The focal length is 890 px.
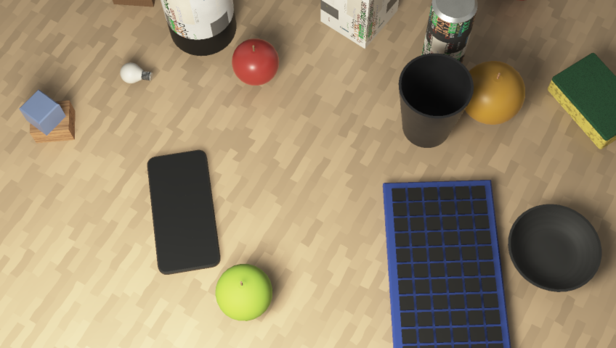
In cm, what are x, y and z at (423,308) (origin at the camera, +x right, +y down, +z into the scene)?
(13.1, 15.2, 100.5)

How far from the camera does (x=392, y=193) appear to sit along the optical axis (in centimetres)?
106.1

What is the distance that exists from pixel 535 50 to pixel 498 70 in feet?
0.397

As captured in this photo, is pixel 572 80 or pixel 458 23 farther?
pixel 572 80

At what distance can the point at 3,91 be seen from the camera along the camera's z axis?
1.145 meters

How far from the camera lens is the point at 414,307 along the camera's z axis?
100.8cm

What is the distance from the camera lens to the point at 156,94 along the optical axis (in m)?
1.140

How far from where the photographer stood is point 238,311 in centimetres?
97.6

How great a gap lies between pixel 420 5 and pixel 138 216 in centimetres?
46.4

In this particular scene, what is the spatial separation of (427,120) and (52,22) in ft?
1.726

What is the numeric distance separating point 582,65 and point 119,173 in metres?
0.591

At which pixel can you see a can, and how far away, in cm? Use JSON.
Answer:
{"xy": [450, 27], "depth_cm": 103.4}

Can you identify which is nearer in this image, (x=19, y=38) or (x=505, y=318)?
(x=505, y=318)

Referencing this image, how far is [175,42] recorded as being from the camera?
1162mm

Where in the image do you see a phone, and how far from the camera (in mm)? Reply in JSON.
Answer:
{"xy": [183, 212], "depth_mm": 1065}

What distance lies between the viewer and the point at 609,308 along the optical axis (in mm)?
1019

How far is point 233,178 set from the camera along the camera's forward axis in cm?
109.1

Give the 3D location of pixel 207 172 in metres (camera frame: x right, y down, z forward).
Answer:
(-0.123, -0.001, 1.086)

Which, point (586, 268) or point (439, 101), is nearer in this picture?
point (586, 268)
